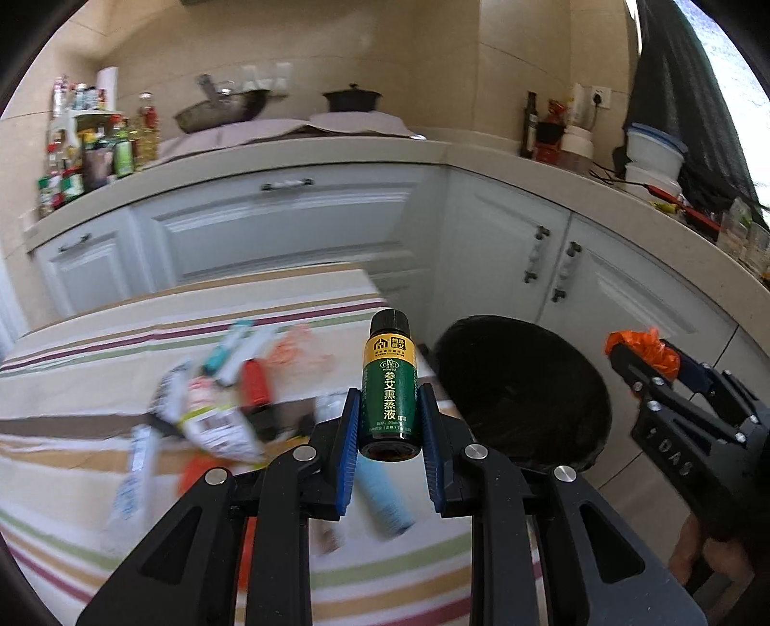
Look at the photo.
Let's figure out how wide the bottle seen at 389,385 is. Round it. 1 in
